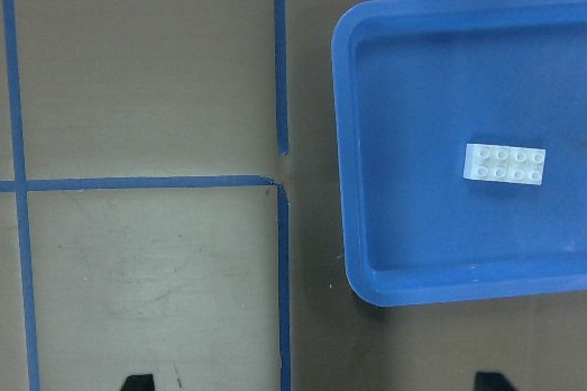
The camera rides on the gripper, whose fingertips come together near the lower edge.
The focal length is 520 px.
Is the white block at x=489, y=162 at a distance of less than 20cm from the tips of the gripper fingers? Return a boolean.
false

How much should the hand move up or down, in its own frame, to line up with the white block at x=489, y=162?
4.9cm up

